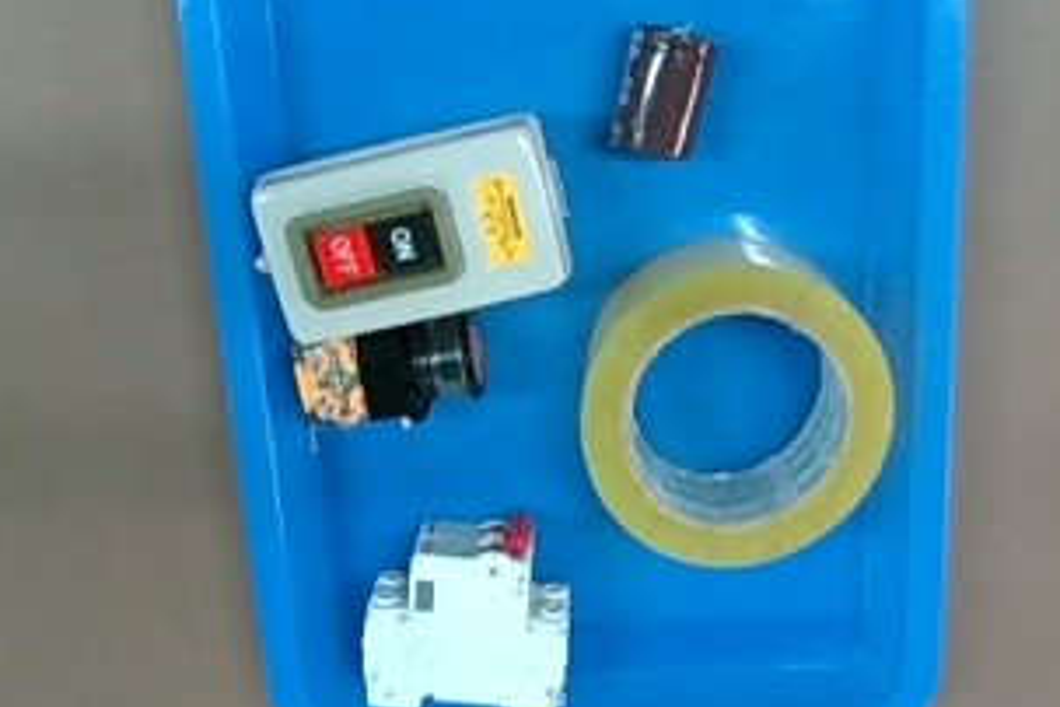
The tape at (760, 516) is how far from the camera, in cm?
49.2

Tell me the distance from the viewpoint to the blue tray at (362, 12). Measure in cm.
47.6

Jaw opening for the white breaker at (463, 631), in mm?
76

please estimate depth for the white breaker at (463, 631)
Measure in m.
0.514

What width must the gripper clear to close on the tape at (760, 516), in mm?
108

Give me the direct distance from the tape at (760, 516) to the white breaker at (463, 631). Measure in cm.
12.0

